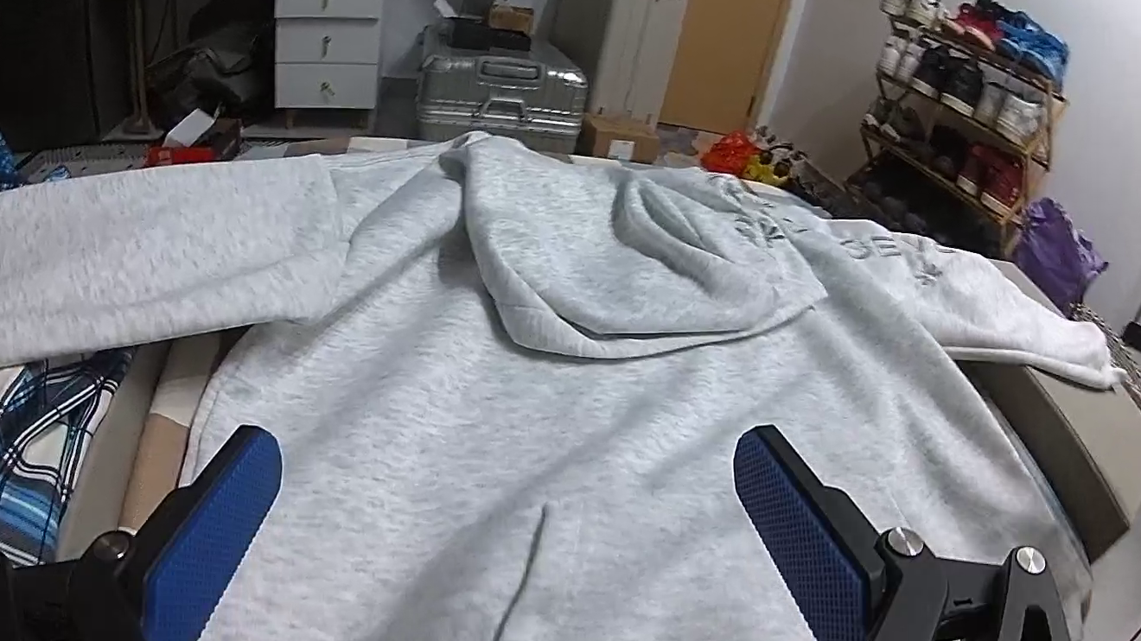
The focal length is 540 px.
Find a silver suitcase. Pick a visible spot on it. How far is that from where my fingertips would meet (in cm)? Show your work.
Where the fingertips would meet: at (511, 418), depth ≈ 13.1 cm
Silver suitcase: at (532, 98), depth ≈ 114.0 cm
Ahead = object depth - fingertip depth = 114.0 - 13.1 = 100.9 cm
Right of the fingertips ≈ 4.5 cm
Down from the fingertips ≈ -43.5 cm
Total distance = sqrt(ahead^2 + right^2 + down^2) = sqrt(100.9^2 + 4.5^2 + (-43.5)^2) = 110.0 cm
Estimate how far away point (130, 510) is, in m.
0.141
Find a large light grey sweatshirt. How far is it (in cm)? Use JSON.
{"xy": [508, 577], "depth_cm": 14.3}
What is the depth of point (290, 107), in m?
1.216
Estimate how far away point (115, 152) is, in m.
1.142
